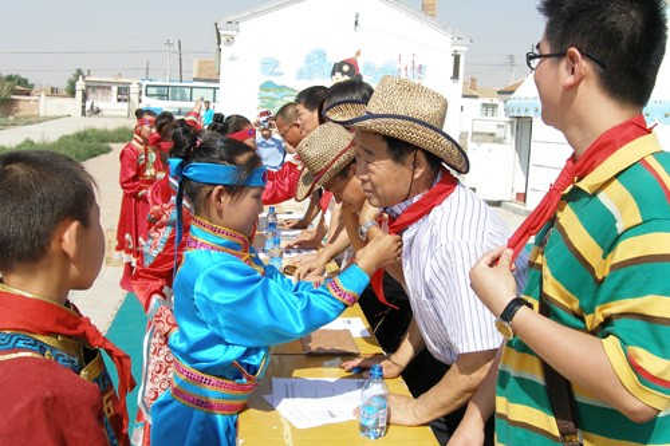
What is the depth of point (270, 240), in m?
4.832
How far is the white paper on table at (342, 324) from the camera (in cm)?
289.8
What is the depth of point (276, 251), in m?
4.066
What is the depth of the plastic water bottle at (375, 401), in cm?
185.2
